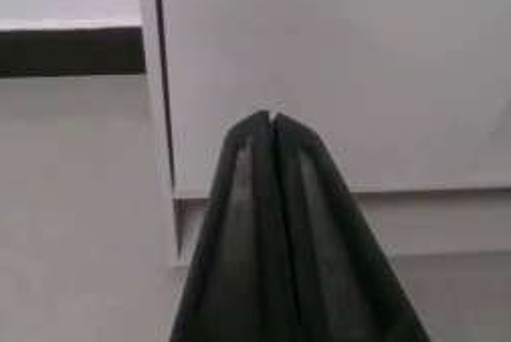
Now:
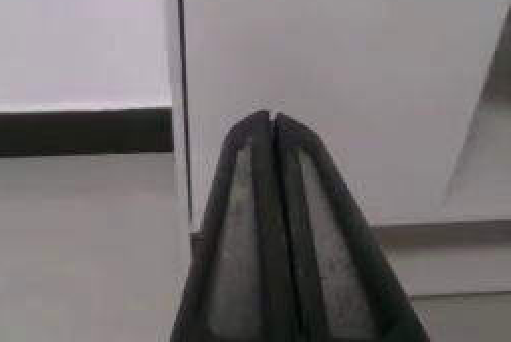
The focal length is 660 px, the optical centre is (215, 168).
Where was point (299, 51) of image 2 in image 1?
[311, 6]
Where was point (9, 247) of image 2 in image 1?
out of view
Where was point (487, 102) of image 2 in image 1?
out of view
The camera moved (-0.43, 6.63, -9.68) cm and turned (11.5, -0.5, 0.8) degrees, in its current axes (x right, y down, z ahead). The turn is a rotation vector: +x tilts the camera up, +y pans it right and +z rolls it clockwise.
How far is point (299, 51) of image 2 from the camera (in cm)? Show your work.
In image 1: (311, 6)
Lens distortion: small
Without the rotation = (311, 6) rotated by (-11.5, 0.5, -0.8) degrees = (313, 140)
Parallax in y = 140 - 51 = 89 px
Pixels from centre = 140 - 168 = -28 px
Depth = (focal length * move down - pixels from centre * move ahead) / parallax = (660 * 6.63 - (-28) * (-9.68)) / 89 = (4375.8 - 271.04) / 89 = 4104.76 / 89 = 46.1 cm
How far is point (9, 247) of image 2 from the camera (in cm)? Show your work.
In image 1: out of view, so can't triangulate
Estimated depth ≈ 72.7 cm
